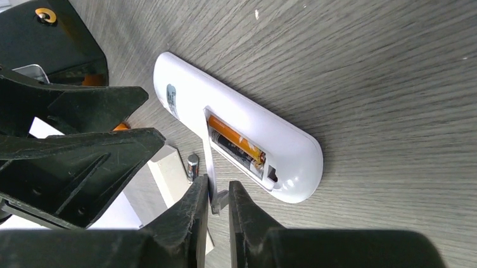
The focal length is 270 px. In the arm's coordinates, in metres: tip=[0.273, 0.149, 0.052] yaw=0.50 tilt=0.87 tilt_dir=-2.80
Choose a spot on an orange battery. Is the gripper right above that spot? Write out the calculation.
Orange battery: pixel (216, 123)
Going straight down, the gripper lands at: (246, 166)
Offset right in the image ~ -0.027 m
Offset up in the image ~ 0.016 m
Image right, in the arm's axes = (cos(yaw), sin(yaw)) = (cos(0.50), sin(0.50)) = (0.878, 0.479)
Image up, in the arm's axes = (-sin(yaw), cos(yaw)) = (-0.479, 0.878)
Move = offset right * image right + offset up * image up = -0.027 * (0.878, 0.479) + 0.016 * (-0.479, 0.878) = (-0.031, 0.001) m
Goal = tip + move = (0.273, 0.149) + (-0.031, 0.001) = (0.242, 0.150) m
Length of the move = sqrt((-0.031)**2 + 0.001**2) = 0.031 m
Lined up (within 0.02 m)? 0.031 >= 0.02, so no
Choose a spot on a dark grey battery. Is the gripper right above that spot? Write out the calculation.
Dark grey battery: pixel (192, 158)
Going straight down, the gripper lands at: (246, 166)
Offset right in the image ~ -0.082 m
Offset up in the image ~ -0.065 m, ignoring height (the point only appears above the landing spot because of the viewpoint)
Image right, in the arm's axes = (cos(yaw), sin(yaw)) = (cos(0.50), sin(0.50)) = (0.878, 0.479)
Image up, in the arm's axes = (-sin(yaw), cos(yaw)) = (-0.479, 0.878)
Move = offset right * image right + offset up * image up = -0.082 * (0.878, 0.479) + (-0.065) * (-0.479, 0.878) = (-0.041, -0.096) m
Goal = tip + move = (0.273, 0.149) + (-0.041, -0.096) = (0.232, 0.053) m
Length of the move = sqrt((-0.041)**2 + (-0.096)**2) = 0.104 m
Lined up (within 0.02 m)? 0.104 >= 0.02, so no
